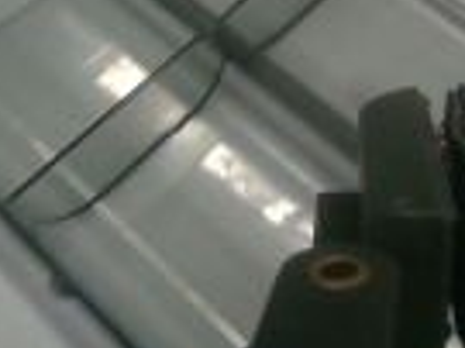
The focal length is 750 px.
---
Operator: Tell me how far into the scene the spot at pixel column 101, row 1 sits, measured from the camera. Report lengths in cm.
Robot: Close to 21.2 centimeters.
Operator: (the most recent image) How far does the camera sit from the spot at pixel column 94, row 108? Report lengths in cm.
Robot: 19.9 centimeters or so.
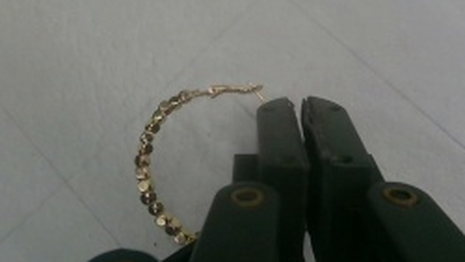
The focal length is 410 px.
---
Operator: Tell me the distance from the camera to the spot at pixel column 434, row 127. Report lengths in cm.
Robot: Roughly 12.0 centimeters.
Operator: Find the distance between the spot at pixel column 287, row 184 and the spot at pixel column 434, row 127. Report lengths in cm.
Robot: Around 6.7 centimeters.
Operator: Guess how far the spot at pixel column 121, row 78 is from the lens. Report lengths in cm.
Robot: Roughly 13.5 centimeters from the viewpoint.
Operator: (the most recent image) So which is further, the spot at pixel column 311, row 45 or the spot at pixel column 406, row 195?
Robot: The spot at pixel column 311, row 45.
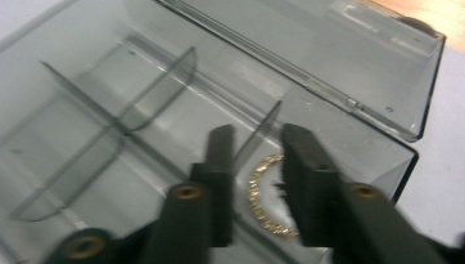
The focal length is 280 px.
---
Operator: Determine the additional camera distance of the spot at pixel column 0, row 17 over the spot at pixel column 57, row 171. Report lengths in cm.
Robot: Roughly 4.9 centimeters farther from the camera.
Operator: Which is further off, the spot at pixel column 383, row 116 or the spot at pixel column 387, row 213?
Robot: the spot at pixel column 383, row 116
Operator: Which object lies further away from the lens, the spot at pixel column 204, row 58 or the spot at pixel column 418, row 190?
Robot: The spot at pixel column 204, row 58, it's more distant.
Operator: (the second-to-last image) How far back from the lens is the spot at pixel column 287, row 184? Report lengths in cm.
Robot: 7.8 centimeters, roughly.
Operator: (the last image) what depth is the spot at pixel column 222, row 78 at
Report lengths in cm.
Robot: That's 17.7 centimeters.
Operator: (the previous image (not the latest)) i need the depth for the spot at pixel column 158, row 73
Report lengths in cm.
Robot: Its depth is about 13.4 centimeters.
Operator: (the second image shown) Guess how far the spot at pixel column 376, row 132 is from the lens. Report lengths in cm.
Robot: The spot at pixel column 376, row 132 sits about 12.1 centimeters away.
